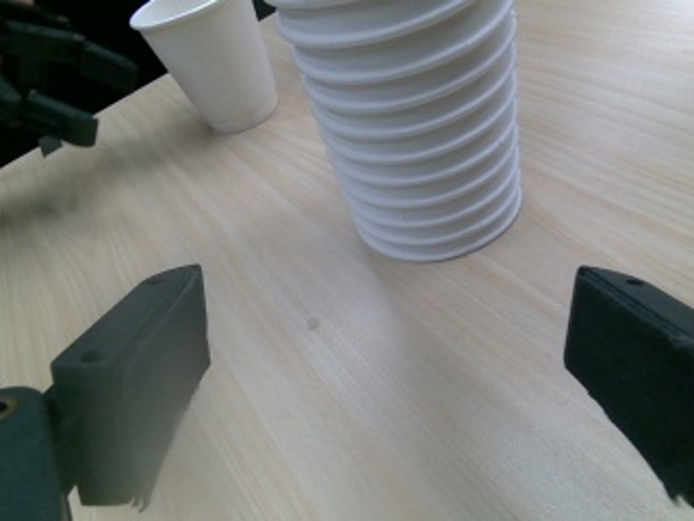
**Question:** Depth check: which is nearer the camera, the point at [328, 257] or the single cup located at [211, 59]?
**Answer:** the point at [328, 257]

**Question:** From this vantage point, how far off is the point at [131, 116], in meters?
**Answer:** 0.455 meters

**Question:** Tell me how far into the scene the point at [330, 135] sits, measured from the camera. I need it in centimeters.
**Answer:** 19.7 centimeters

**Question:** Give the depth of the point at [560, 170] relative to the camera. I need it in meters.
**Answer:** 0.241 meters

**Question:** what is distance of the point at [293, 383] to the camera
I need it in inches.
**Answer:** 7.9 inches

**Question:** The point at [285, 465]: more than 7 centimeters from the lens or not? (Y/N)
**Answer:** Y

